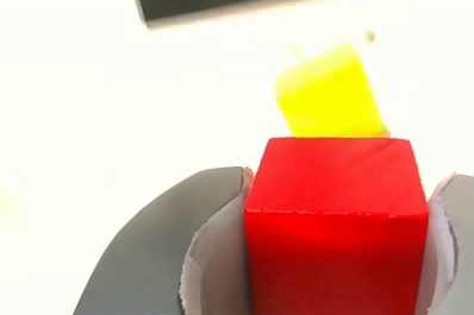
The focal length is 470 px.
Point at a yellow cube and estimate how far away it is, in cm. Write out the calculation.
Pixel: (331, 93)
Opposite edges: (284, 117), (370, 86)
Size in the image = √((370 − 284)² + (117 − 86)²) = 91 px
Actual size ≈ 4.0 cm
Distance = focal length × actual size ÷ size in the image = 470 × 4.0 ÷ 91 = 20.7 cm
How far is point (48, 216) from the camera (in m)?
0.301
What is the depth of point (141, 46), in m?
0.241
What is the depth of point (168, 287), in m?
0.081
